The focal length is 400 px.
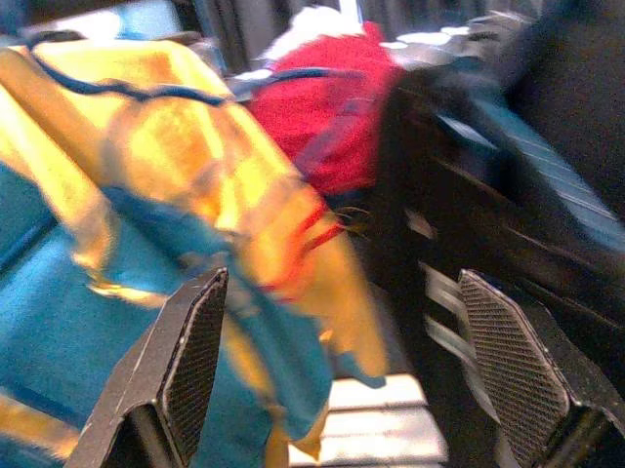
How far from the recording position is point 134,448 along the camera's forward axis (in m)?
0.064

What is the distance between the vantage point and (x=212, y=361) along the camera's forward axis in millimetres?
95

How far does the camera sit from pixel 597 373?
7.3cm

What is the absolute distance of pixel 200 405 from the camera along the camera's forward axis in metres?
0.088

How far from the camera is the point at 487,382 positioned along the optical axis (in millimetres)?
99

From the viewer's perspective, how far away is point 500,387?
0.091 m

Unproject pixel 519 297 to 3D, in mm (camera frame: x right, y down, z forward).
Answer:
(47, 16, 91)

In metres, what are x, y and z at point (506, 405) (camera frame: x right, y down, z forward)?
(0.042, 0.039, 0.088)

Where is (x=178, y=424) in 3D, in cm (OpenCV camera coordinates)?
(-2.6, 3.7, 7.5)

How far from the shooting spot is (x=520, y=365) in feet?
0.271

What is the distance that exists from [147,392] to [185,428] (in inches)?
0.58

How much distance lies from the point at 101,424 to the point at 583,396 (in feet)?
0.261

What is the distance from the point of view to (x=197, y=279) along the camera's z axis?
98 mm

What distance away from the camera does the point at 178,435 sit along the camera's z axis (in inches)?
2.91
